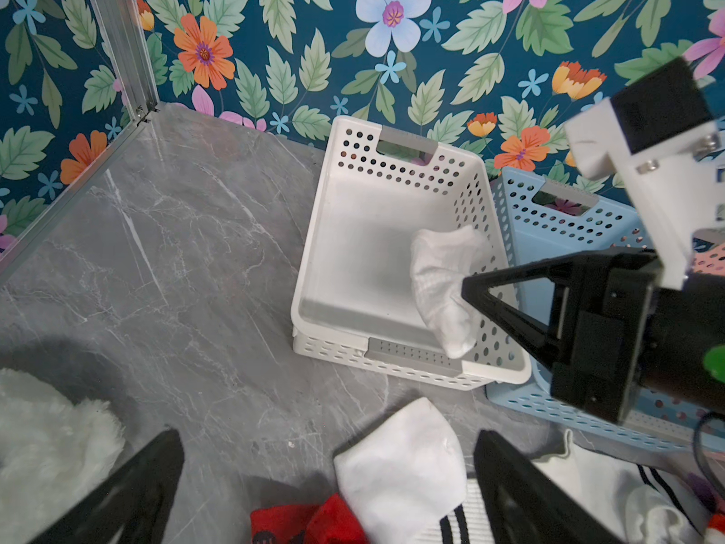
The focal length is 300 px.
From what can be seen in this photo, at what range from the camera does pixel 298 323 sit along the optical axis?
0.23 meters

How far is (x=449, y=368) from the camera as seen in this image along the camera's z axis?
0.822ft

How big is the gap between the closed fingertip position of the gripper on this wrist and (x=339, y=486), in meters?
0.19

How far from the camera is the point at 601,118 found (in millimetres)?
156

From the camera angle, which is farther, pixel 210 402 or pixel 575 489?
pixel 575 489

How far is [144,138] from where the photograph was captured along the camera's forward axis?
0.40 meters

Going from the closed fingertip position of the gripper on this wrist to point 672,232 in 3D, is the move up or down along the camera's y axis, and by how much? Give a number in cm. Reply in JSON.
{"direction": "up", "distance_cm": 6.7}

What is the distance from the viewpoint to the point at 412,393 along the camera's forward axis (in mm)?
318

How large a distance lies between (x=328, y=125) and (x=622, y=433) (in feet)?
1.69

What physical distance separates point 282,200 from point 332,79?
0.609ft

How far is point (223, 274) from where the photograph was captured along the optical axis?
323mm

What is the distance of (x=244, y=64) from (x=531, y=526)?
0.53 m

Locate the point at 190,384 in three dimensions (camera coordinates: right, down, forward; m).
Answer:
(-0.156, 0.095, 0.259)

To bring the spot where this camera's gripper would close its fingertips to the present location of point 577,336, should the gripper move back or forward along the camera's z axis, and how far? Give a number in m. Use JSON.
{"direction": "forward", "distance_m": 0.058}

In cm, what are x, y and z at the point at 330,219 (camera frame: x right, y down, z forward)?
(-4.6, -6.6, 40.6)

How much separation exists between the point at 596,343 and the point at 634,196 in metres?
0.07

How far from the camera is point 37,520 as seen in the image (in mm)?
159

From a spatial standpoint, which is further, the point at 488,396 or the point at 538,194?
the point at 538,194

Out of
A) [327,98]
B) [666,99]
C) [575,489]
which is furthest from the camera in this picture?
[327,98]

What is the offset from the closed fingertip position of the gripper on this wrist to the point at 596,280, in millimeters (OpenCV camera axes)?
(116, -47, 57)

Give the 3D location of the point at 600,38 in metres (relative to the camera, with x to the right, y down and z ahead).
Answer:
(0.280, -0.260, 0.391)

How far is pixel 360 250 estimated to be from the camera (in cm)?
39.2

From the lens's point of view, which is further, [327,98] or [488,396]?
[327,98]

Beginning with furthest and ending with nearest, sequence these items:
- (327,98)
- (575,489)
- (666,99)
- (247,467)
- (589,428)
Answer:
(327,98)
(589,428)
(575,489)
(247,467)
(666,99)

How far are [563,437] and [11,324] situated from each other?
0.54m

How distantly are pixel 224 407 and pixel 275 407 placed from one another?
0.04m

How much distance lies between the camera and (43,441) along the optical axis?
165 mm
